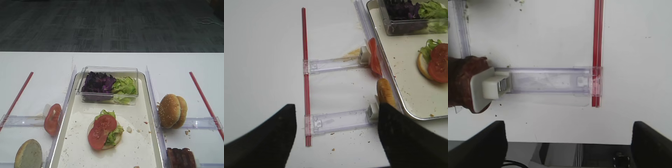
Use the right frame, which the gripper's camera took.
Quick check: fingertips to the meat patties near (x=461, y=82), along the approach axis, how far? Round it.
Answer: 3 in
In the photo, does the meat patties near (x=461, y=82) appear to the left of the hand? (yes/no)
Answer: Yes
